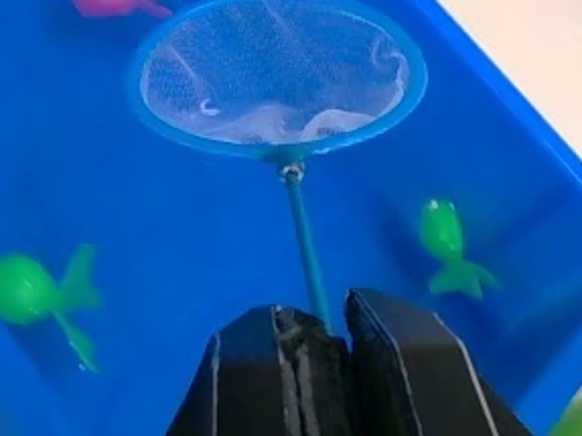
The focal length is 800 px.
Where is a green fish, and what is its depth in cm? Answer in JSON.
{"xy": [445, 242], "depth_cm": 28.7}
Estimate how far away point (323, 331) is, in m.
0.082
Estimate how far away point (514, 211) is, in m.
0.275
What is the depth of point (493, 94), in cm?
26.3
